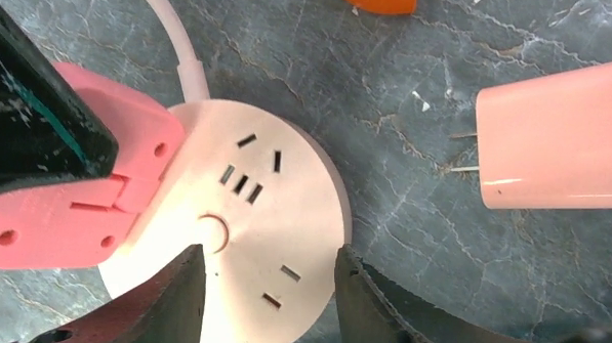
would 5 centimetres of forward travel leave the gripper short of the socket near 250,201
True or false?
false
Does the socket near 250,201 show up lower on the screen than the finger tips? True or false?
false
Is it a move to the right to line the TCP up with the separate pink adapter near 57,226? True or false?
false
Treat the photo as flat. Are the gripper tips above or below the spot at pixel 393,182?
below
